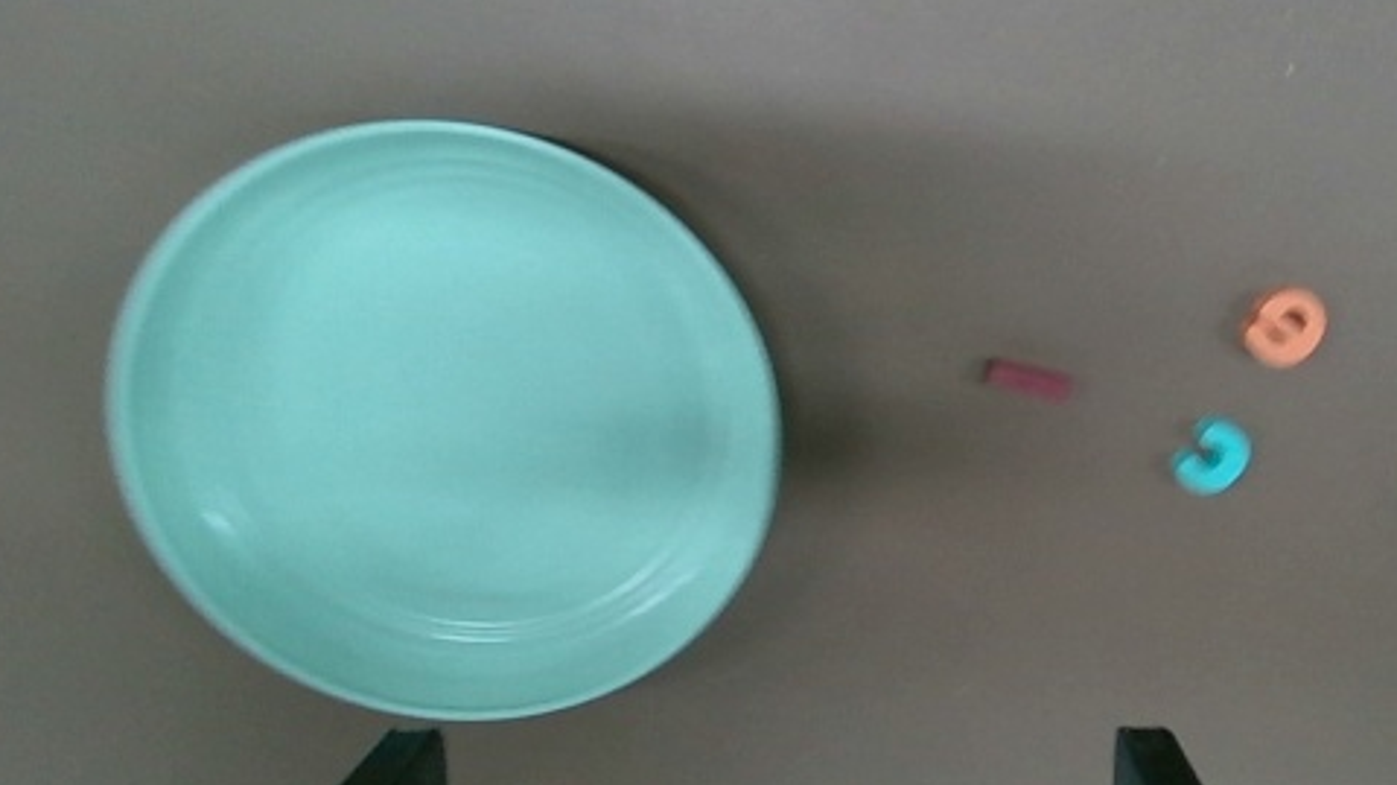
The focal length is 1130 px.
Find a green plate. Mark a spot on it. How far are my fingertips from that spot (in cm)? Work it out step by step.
Where the fingertips would meet: pixel (784, 752), depth: about 16.4 cm
Green plate: pixel (447, 421), depth: about 36.4 cm
Ahead = object depth - fingertip depth = 36.4 - 16.4 = 20.0 cm
Right of the fingertips: about -12.1 cm
Down from the fingertips: about -3.1 cm
Total distance = sqrt(ahead^2 + right^2 + down^2) = sqrt(20.0^2 + (-12.1)^2 + (-3.1)^2) = 23.6 cm
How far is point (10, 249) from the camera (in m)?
0.342
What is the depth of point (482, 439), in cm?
36.7
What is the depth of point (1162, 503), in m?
0.399
